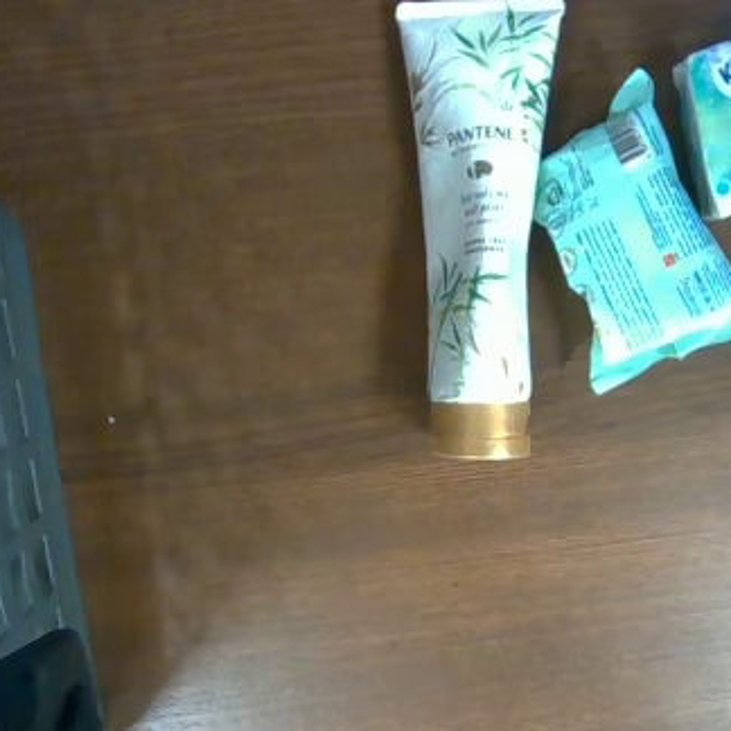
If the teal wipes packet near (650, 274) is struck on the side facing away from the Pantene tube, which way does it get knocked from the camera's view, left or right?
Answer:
left
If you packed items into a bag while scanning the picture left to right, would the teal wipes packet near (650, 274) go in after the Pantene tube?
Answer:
yes
